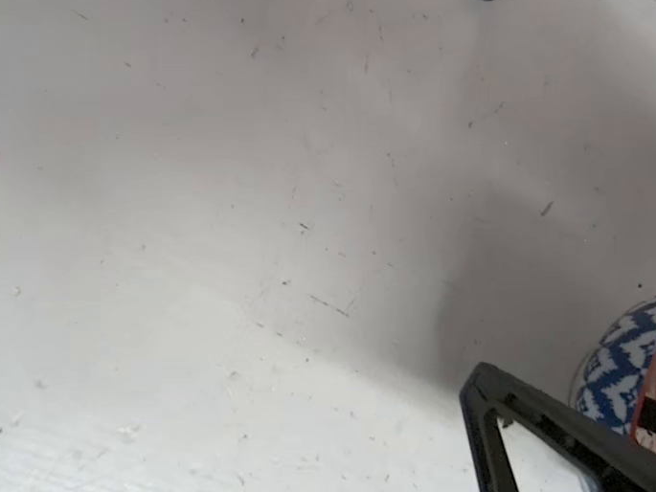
please estimate depth for the spot at (86, 103)
around 186 millimeters
please estimate depth for the spot at (144, 338)
around 201 millimeters
please estimate depth for the spot at (468, 314)
around 259 millimeters
please estimate depth for the spot at (529, 56)
around 260 millimeters
